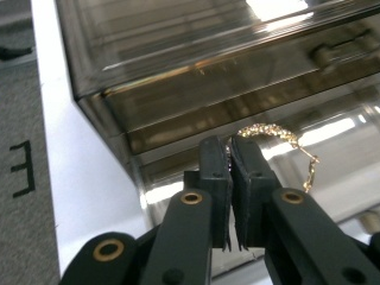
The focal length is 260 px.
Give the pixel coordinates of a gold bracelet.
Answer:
[279, 142]

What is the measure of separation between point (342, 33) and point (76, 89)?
113mm

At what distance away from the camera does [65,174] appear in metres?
0.18

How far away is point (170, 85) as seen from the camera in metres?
0.10

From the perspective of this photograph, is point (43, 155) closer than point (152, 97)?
No

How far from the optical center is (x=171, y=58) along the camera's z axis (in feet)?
0.31

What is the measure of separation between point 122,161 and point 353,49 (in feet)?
0.40

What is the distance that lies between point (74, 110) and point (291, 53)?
0.17 m

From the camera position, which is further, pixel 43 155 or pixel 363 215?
pixel 43 155

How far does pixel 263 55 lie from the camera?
0.10 meters

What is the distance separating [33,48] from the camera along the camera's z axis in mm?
1114

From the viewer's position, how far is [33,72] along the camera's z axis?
41.86 inches

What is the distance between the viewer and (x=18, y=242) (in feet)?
2.50

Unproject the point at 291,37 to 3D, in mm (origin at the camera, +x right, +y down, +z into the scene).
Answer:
(41, -42, 102)

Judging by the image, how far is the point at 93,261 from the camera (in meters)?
0.05

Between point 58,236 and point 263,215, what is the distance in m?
0.14

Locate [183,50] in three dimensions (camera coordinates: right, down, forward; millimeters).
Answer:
(-2, -35, 98)

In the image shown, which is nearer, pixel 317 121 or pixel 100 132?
pixel 100 132
